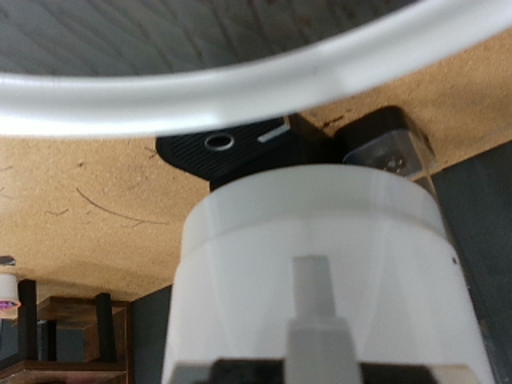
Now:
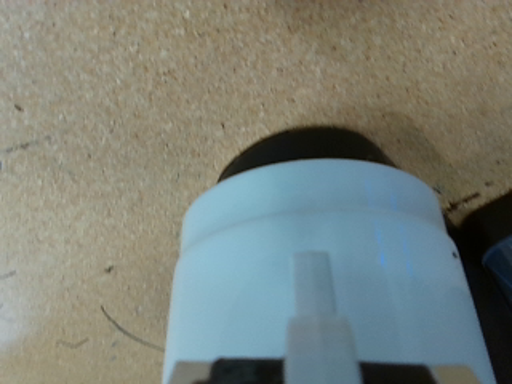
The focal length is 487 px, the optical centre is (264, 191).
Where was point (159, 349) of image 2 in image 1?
[122, 216]
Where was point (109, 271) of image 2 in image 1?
[81, 165]
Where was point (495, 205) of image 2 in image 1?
[354, 123]
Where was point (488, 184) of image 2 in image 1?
[348, 110]
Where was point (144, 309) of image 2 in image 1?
[109, 190]
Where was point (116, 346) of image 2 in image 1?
[89, 214]
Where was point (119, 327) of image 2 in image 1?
[91, 201]
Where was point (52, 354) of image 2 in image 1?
[41, 220]
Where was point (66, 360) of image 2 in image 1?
[52, 224]
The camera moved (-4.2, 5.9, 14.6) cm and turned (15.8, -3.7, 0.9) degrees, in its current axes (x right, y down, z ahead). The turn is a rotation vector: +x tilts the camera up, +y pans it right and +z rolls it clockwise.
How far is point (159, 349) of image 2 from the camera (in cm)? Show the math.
In image 1: (122, 216)
Lens distortion: small
Corrected for the turn = (122, 216) rotated by (-15.8, 3.7, -0.9) degrees = (150, 357)
Parallax in x = 150 - 159 = -9 px, too small to triangulate
Depth by eye ≈ 46.8 cm
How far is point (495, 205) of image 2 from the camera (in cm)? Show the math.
In image 1: (354, 123)
Lens distortion: small
Corrected for the turn = (354, 123) rotated by (-15.8, 3.7, -0.9) degrees = (387, 257)
Parallax in x = 387 - 495 = -108 px
Pixels from centre = 387 - 264 = 123 px
Depth = (focal length · move right - pixels from centre · move ahead) / parallax = (487 · (-4.2) - 123 · 14.6) / (-108) = (-2045.4 - 1795.8) / (-108) = -3841.2 / (-108) = 35.6 cm
